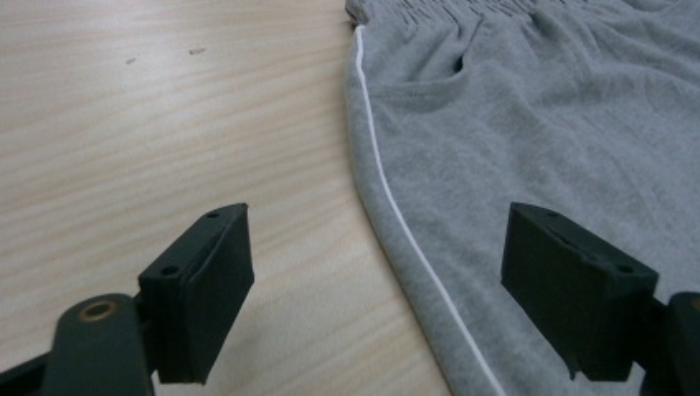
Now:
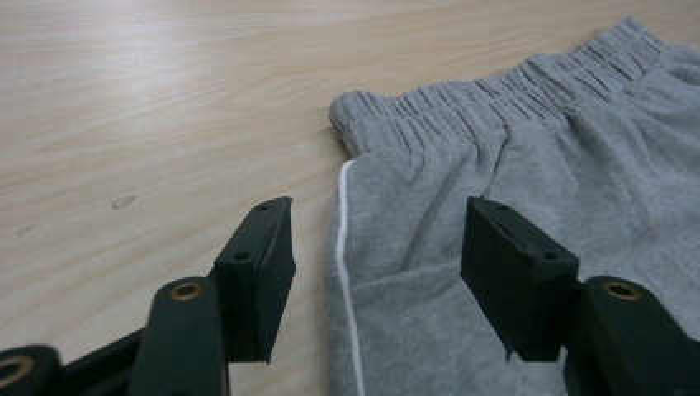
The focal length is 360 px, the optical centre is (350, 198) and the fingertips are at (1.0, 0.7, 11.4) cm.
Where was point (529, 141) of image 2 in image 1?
[498, 23]
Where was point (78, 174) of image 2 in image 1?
[162, 33]
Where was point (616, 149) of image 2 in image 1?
[571, 37]
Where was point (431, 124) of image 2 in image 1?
[423, 12]
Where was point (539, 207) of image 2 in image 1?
[509, 73]
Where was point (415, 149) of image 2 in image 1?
[410, 23]
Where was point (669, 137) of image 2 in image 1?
[615, 37]
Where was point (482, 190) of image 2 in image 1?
[462, 49]
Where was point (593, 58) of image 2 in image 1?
out of view
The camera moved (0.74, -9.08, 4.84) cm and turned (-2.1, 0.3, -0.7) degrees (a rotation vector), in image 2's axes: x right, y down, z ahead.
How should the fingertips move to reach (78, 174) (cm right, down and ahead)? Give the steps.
Same point in image 1: (162, 33)
Lens distortion: small
With the camera's turn undone = (162, 33) rotated by (2.1, -0.3, 0.7) degrees = (158, 14)
Parallax in y = 14 - 174 = -160 px
Pixels from centre = 14 - 198 = -184 px
Depth = (focal length * move down - pixels from centre * move ahead) / parallax = (360 * (-9.08) - (-184) * 4.84) / (-160) = (-3268.8 - (-890.56)) / (-160) = -2378.24 / (-160) = 14.9 cm
Right of the camera = (x - centre x) * depth / focal length = (78 - 350) * 14.9 / 360 = -11.3 cm
Down from the camera = (y - centre y) * depth / focal length = (174 - 198) * 14.9 / 360 = -1.0 cm
From the fingertips = (right, down, depth) - fingertips = (-11.3, -1.0, 14.9) - (1.0, 0.7, 11.4) = (-12.3, -1.7, 3.5) cm
Between the fingers? no
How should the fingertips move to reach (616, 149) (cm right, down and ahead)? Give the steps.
Same point in image 1: (571, 37)
Lens distortion: small
With the camera's turn undone = (571, 37) rotated by (2.1, -0.3, 0.7) degrees = (574, 24)
Parallax in y = 24 - 149 = -125 px
Pixels from centre = 24 - 198 = -174 px
Depth = (focal length * move down - pixels from centre * move ahead) / parallax = (360 * (-9.08) - (-174) * 4.84) / (-125) = (-3268.8 - (-842.16)) / (-125) = -2426.64 / (-125) = 19.4 cm
Right of the camera: about 14.5 cm
Down from the camera: about -2.7 cm
From the fingertips = (right, down, depth) - fingertips = (14.5, -2.7, 19.4) - (1.0, 0.7, 11.4) = (13.5, -3.4, 8.0) cm
Between the fingers? no
